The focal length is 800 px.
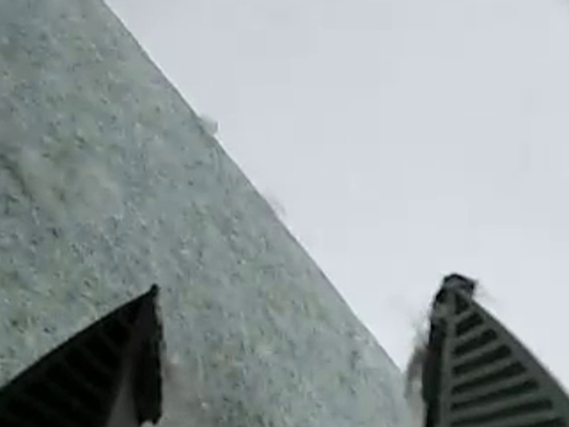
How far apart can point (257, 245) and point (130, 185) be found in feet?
0.323

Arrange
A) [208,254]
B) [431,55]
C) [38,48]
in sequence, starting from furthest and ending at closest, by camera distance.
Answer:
[431,55] > [208,254] > [38,48]

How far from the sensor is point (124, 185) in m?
0.358

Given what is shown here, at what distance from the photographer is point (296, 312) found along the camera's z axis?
0.433m

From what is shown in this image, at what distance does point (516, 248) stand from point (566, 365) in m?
0.083

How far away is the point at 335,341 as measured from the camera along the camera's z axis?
1.497 ft

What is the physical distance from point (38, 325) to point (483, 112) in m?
0.271

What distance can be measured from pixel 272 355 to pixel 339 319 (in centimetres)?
9.4

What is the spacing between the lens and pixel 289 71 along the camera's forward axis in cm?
44.3

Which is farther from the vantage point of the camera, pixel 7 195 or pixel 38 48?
pixel 38 48

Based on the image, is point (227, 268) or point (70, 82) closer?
point (70, 82)

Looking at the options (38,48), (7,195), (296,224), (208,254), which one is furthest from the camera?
(296,224)

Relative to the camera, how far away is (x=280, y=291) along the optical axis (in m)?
0.431

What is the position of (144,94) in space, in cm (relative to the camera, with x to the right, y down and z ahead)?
(-7.4, -6.3, 41.9)

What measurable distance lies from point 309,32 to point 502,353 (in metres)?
0.341

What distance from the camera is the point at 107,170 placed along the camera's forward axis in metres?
0.351

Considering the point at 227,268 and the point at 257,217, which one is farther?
the point at 257,217

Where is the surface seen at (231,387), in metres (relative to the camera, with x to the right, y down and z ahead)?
(-0.023, 0.075, 0.345)

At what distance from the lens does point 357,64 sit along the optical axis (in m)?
0.437

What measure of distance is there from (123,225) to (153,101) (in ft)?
0.348

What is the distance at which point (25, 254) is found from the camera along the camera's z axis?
28.0 centimetres

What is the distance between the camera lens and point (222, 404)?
1.090 feet

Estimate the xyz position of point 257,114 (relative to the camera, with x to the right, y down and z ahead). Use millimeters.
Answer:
(-15, -57, 456)
